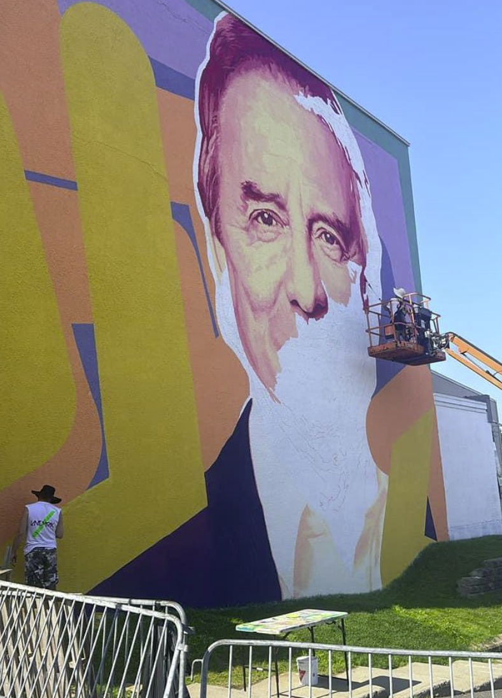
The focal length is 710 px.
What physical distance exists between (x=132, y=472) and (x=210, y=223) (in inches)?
182

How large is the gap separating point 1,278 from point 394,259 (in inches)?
444

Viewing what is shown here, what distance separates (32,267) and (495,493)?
51.5 ft

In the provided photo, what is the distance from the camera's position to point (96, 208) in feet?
34.1

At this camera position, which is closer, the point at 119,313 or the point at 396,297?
the point at 119,313

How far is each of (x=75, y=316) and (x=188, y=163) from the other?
383cm

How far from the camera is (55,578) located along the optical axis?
8070mm

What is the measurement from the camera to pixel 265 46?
47.9ft

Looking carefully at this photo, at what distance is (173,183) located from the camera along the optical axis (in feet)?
38.5

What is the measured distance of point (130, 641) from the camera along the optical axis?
798 centimetres

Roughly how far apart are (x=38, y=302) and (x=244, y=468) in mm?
4501

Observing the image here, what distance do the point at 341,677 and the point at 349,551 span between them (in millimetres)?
6529

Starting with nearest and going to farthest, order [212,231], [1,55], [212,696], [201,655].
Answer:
1. [212,696]
2. [201,655]
3. [1,55]
4. [212,231]

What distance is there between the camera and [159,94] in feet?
38.9

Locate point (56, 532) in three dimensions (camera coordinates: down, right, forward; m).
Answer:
(2.10, -2.23, 8.19)

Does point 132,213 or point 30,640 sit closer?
point 30,640

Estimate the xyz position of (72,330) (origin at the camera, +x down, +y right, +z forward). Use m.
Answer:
(-0.25, -2.43, 9.67)

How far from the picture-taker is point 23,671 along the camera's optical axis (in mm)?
5074

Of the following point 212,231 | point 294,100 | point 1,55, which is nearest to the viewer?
point 1,55

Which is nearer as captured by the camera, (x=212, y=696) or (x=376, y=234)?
(x=212, y=696)

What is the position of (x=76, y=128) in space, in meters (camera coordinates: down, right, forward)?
(-3.21, -2.55, 10.38)

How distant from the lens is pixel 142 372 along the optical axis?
10.5m

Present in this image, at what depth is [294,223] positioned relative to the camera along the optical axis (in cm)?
1438
